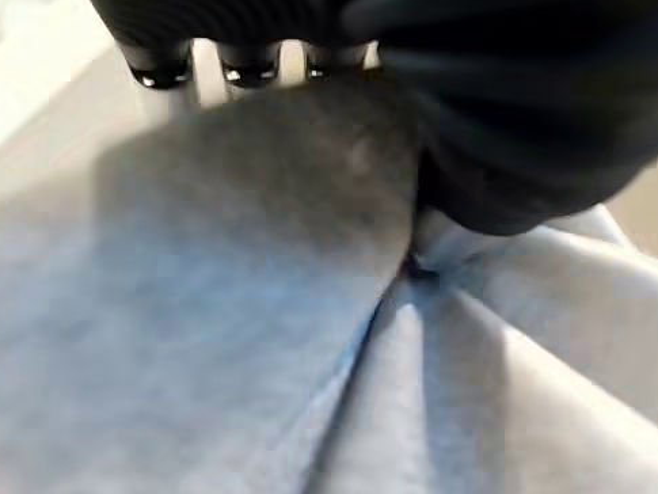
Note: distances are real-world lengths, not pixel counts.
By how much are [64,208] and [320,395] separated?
0.06 meters

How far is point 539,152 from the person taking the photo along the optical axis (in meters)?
0.06

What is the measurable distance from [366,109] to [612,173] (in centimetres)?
5.2

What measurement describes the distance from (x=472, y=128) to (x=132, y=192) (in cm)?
5.9

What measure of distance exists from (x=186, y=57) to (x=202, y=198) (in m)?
0.03

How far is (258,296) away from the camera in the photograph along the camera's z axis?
80 millimetres

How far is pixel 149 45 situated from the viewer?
0.258ft

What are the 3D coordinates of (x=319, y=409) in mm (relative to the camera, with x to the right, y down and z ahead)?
(-2, 30, 78)

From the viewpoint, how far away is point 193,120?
88 millimetres

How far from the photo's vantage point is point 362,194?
0.306 feet

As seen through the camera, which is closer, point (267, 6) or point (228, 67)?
point (267, 6)

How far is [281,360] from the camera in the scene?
0.08 metres

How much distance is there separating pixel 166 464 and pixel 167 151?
0.184 feet

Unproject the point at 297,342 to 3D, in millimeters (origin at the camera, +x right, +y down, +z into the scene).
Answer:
(-6, 18, 79)

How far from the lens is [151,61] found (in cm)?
8.5

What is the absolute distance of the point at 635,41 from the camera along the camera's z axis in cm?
4.7

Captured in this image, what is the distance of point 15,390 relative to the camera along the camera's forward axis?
0.06 m

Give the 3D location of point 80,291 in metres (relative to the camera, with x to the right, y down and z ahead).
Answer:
(-0.041, 0.007, 0.070)

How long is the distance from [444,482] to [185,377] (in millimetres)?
50

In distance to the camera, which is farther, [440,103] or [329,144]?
[329,144]

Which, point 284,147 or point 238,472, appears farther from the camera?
point 284,147
